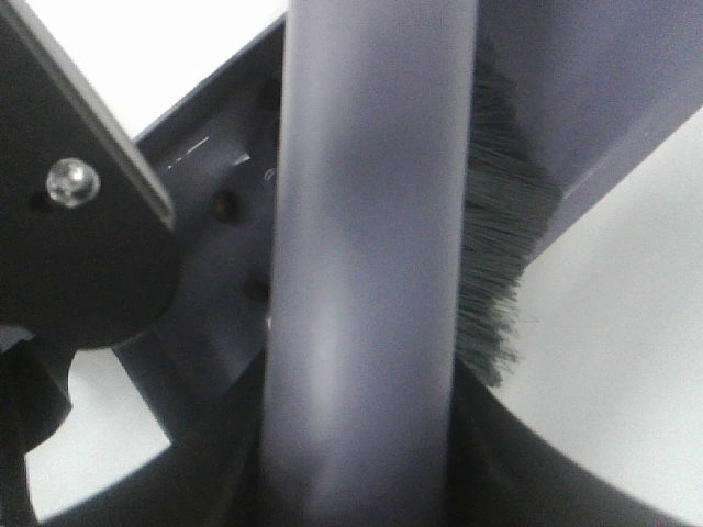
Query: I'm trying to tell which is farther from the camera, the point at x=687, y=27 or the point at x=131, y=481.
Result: The point at x=687, y=27
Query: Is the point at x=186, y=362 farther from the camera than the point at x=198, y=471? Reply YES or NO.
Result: YES
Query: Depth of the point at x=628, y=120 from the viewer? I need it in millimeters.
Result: 181 mm
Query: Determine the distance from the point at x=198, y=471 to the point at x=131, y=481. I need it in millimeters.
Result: 8 mm
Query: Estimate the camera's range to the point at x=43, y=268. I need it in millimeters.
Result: 102 mm
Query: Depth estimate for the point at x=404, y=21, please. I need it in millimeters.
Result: 80 mm
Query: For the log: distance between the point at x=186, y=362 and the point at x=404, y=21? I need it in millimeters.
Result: 180 mm
